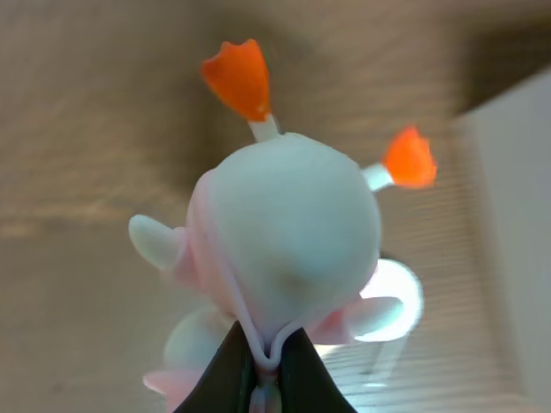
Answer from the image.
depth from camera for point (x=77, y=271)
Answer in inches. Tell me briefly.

The depth is 9.5 in.

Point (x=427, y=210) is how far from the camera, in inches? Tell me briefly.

10.0 in or so.

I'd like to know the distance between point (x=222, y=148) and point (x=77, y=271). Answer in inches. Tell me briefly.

Close to 5.0 in.

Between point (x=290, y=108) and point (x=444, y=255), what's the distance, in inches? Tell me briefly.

Straight line: 5.6 in.

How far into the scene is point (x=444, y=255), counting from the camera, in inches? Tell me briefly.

The camera is 9.9 in from point (x=444, y=255).

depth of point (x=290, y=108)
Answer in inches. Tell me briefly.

Around 10.0 in.

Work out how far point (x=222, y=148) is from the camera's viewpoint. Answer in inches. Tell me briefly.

Close to 9.9 in.

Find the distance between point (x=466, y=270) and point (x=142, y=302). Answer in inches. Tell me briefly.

Roughly 8.5 in.

